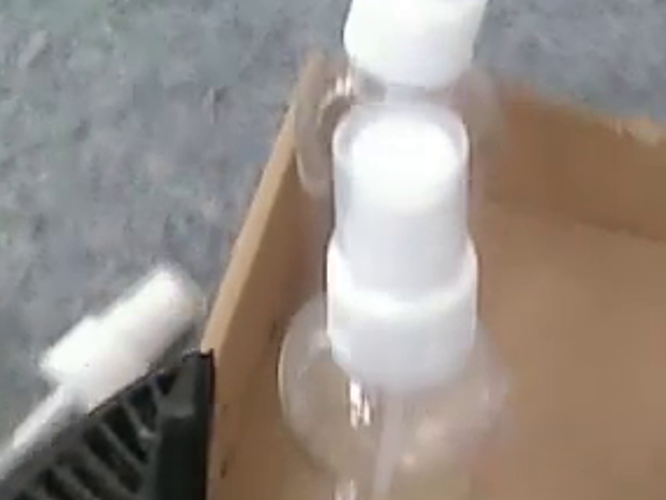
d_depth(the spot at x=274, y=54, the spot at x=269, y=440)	3.4 inches
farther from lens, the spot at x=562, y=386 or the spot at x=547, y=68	the spot at x=547, y=68
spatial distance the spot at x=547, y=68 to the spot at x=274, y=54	4.4 inches
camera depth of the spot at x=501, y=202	14.7 inches
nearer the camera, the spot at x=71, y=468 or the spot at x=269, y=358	the spot at x=71, y=468
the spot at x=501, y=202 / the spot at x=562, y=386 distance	2.8 inches
